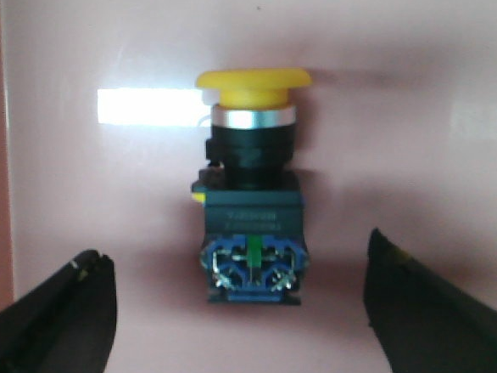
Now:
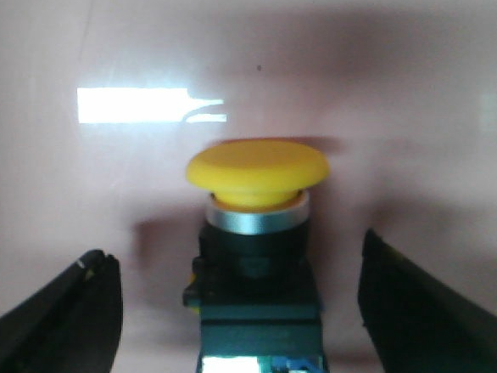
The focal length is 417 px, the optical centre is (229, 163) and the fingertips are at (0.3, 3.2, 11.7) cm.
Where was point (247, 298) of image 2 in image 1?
[243, 186]
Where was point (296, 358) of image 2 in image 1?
[281, 238]
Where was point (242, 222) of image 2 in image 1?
[240, 118]
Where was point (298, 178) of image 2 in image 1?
[285, 79]
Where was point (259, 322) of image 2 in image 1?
[252, 206]
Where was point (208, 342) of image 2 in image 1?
[210, 221]
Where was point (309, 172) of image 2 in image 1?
[296, 75]
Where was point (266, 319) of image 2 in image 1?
[258, 204]
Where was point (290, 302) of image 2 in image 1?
[277, 190]
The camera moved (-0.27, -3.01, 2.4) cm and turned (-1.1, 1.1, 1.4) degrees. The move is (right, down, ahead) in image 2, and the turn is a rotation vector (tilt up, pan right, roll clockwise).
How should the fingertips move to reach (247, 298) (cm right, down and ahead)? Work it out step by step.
Match in image 1: (243, 186)
Lens distortion: small
Without the rotation = (243, 186) rotated by (1.1, -1.1, -1.4) degrees = (235, 178)
Shift in y = 178 - 298 = -120 px
Pixels from centre = 178 - 163 = 15 px
Depth = (focal length * move down - pixels from centre * move ahead) / shift = (417 * (-3.01) - 15 * 2.4) / (-120) = (-1255.17 - 36) / (-120) = -1291.17 / (-120) = 10.8 cm
Right of the camera = (x - centre x) * depth / focal length = (247 - 229) * 10.8 / 417 = 0.5 cm
Down from the camera = (y - centre y) * depth / focal length = (298 - 163) * 10.8 / 417 = 3.5 cm
Offset = (right, down, depth) - fingertips = (0.5, 3.5, 10.8) - (0.3, 3.2, 11.7) = (0.2, 0.3, -0.9) cm
If I closed now, would that point be between the fingertips? yes
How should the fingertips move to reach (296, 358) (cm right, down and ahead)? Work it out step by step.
Match in image 1: (281, 238)
Lens distortion: small
Without the rotation = (281, 238) rotated by (1.1, -1.1, -1.4) degrees = (274, 228)
Shift in y = 228 - 358 = -130 px
Pixels from centre = 228 - 163 = 65 px
Depth = (focal length * move down - pixels from centre * move ahead) / shift = (417 * (-3.01) - 65 * 2.4) / (-130) = (-1255.17 - 156) / (-130) = -1411.17 / (-130) = 10.9 cm
Right of the camera = (x - centre x) * depth / focal length = (296 - 229) * 10.9 / 417 = 1.8 cm
Down from the camera = (y - centre y) * depth / focal length = (358 - 163) * 10.9 / 417 = 5.1 cm
Offset = (right, down, depth) - fingertips = (1.8, 5.1, 10.9) - (0.3, 3.2, 11.7) = (1.5, 1.9, -0.8) cm
If I closed now, would that point be between the fingertips? maybe
